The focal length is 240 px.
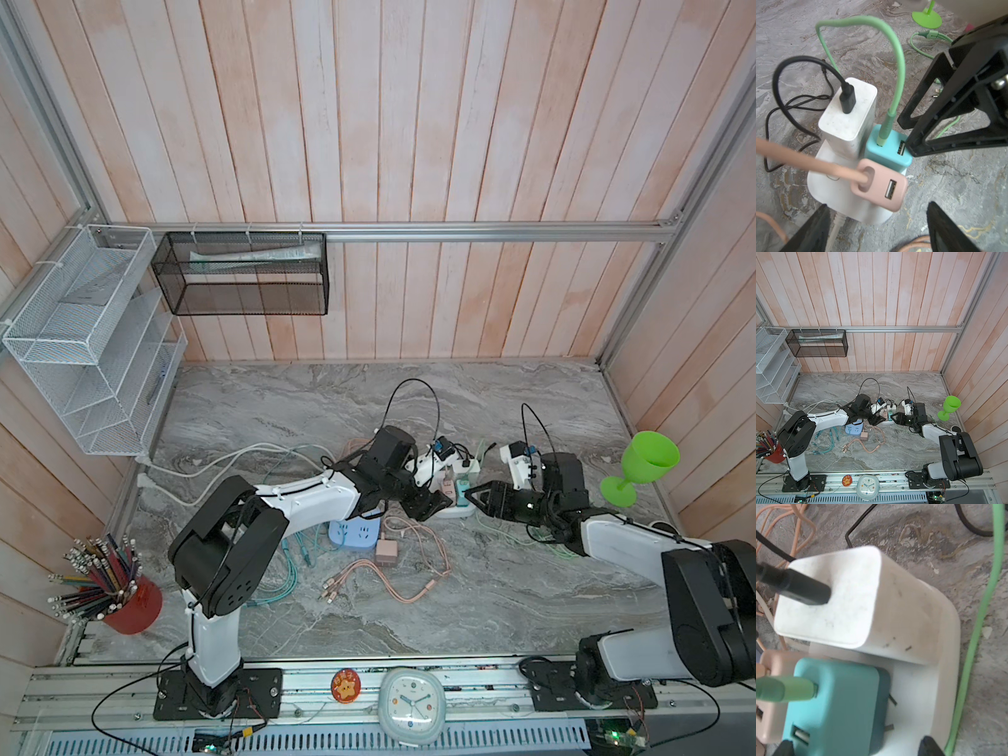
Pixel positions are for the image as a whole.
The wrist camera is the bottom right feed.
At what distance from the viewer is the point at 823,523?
23.4cm

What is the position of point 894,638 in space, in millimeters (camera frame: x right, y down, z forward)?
(4, 3, 84)

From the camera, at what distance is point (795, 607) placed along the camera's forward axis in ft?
0.297

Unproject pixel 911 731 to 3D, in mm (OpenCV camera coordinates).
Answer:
(13, 44, 118)

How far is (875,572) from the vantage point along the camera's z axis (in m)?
0.074

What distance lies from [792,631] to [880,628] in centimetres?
3.8

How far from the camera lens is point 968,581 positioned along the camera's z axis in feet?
0.473

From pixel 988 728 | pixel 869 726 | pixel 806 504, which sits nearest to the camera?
pixel 869 726

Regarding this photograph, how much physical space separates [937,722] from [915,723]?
0.033 feet

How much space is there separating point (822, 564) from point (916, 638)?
0.147ft

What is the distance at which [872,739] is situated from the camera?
4.39 inches

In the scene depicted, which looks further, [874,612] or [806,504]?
[806,504]

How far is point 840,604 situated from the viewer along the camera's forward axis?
7.9cm

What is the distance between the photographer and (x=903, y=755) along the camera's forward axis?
0.392 feet

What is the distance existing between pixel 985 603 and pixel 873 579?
0.282 feet

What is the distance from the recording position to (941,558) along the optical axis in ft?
0.512

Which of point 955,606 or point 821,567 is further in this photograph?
point 955,606
